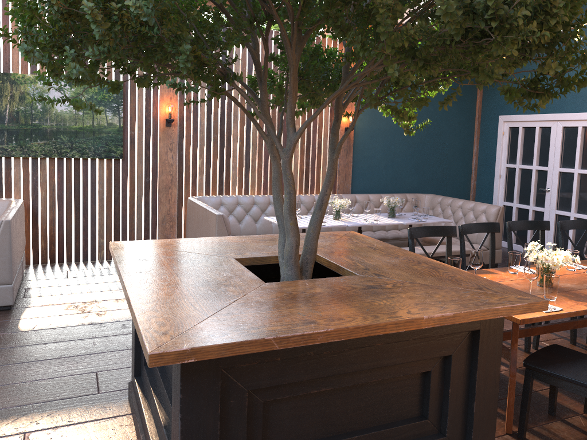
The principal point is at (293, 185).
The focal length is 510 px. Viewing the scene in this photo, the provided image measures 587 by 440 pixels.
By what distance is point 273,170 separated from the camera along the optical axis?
9.25ft

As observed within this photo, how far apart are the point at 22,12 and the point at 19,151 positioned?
4450 mm

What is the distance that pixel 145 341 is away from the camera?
1.69 meters

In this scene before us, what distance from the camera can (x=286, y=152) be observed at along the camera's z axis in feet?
8.37

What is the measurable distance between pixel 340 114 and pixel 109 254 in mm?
4893

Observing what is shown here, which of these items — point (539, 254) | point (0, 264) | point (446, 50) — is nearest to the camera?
point (446, 50)

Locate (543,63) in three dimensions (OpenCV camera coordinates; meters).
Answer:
(0.93, -0.45, 1.89)

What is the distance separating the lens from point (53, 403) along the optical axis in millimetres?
3151

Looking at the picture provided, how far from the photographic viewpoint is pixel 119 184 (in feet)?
21.8

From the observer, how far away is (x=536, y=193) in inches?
315

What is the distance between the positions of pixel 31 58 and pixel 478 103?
812 centimetres

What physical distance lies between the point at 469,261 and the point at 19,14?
9.99ft

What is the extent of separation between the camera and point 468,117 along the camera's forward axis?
29.3 ft

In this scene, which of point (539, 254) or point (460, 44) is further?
point (539, 254)

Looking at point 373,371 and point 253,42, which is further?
point 253,42

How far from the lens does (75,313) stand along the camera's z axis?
4.72 metres

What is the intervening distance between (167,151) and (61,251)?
184cm

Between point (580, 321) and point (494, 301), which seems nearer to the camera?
point (494, 301)

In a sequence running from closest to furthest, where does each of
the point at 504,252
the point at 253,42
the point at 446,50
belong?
1. the point at 446,50
2. the point at 253,42
3. the point at 504,252

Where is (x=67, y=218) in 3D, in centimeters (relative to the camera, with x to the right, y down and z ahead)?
(-287, 42, 645)

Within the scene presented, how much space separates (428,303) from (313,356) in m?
0.56

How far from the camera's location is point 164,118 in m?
6.80

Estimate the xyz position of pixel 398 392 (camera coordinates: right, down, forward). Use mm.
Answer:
(483, 949, 2330)
